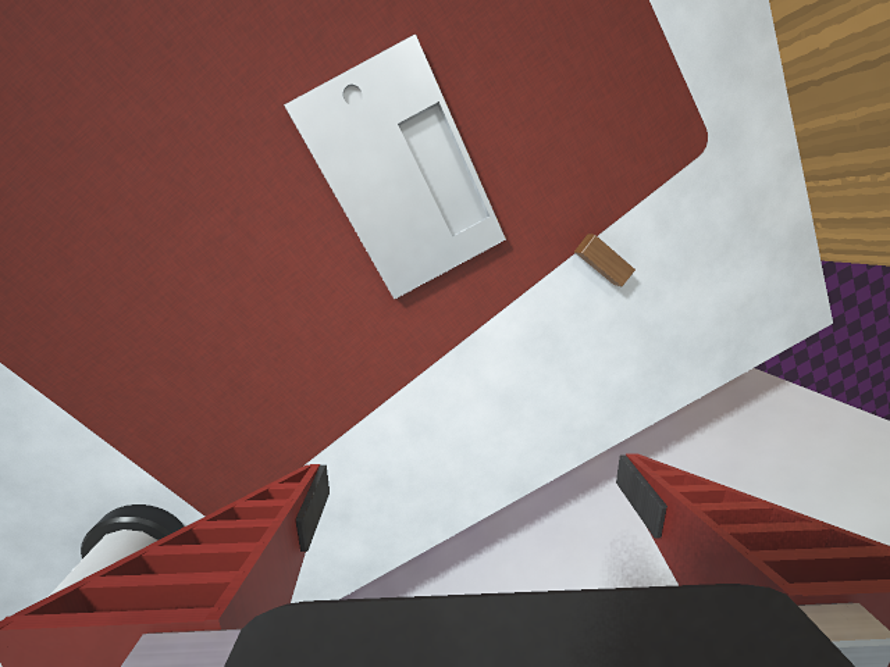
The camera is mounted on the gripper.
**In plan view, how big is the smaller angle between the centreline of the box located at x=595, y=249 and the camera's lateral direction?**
36°

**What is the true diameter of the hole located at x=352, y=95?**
1.5 centimetres

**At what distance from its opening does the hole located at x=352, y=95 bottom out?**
0.4 centimetres

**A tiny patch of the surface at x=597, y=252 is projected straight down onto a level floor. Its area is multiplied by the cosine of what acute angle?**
1°

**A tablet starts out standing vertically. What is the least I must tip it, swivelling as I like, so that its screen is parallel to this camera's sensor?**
72°

